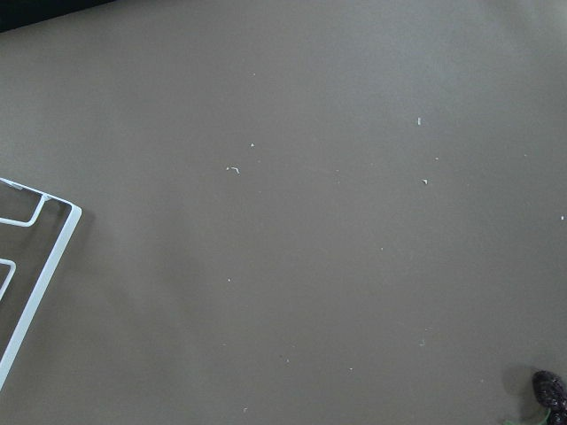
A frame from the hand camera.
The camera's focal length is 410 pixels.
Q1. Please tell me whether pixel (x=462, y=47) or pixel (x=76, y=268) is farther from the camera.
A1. Pixel (x=462, y=47).

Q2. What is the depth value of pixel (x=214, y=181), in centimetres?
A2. 34.4cm.

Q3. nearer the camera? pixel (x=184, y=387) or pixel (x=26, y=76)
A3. Pixel (x=184, y=387).

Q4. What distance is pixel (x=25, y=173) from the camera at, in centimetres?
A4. 34.2cm.

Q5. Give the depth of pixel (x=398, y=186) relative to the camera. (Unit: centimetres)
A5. 34.7cm.

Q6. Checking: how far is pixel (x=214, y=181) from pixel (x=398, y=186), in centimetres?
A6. 15.4cm.

